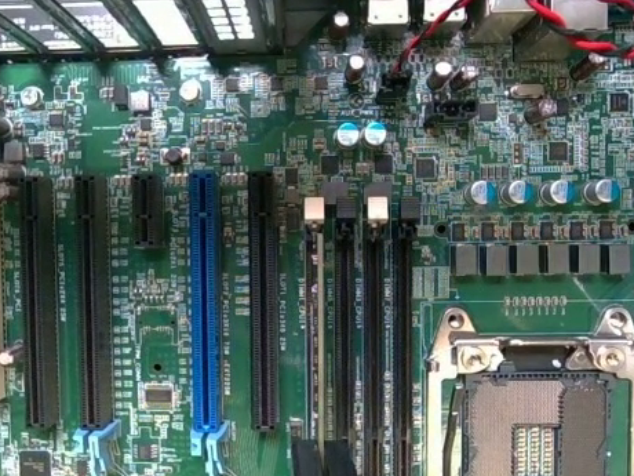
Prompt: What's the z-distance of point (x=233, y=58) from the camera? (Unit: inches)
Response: roughly 7.6 inches

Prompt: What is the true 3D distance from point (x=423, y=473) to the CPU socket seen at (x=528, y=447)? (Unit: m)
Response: roughly 0.038 metres

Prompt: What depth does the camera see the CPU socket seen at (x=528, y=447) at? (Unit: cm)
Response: roughly 19.2 centimetres

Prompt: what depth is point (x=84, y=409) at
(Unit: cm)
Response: roughly 18.4 centimetres

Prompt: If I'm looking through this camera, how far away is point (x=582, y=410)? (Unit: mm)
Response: roughly 193 millimetres

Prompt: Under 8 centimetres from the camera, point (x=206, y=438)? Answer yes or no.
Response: no

